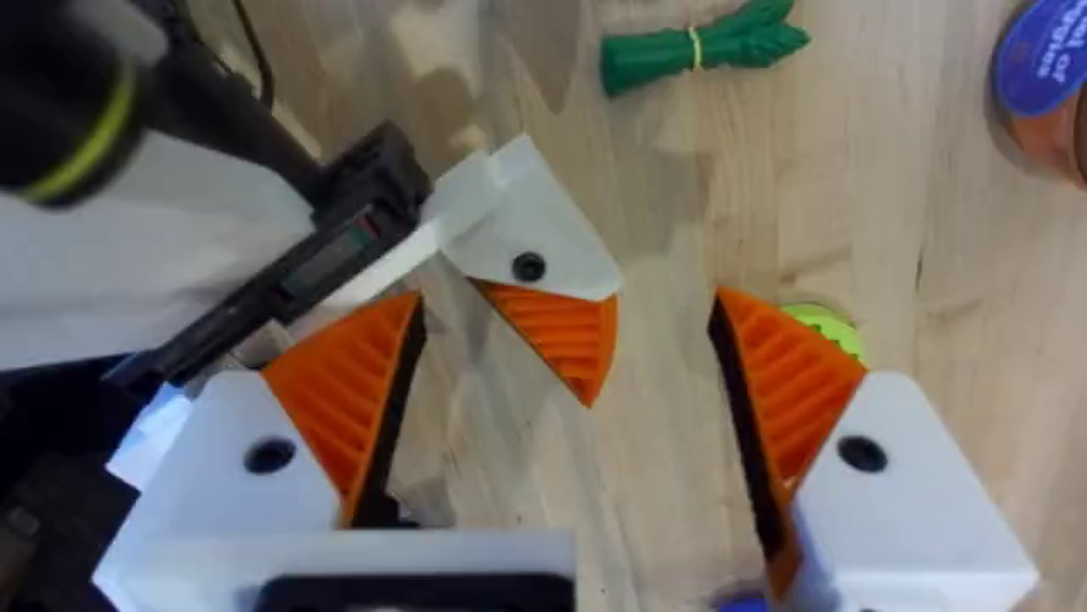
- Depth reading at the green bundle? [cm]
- 30.7 cm
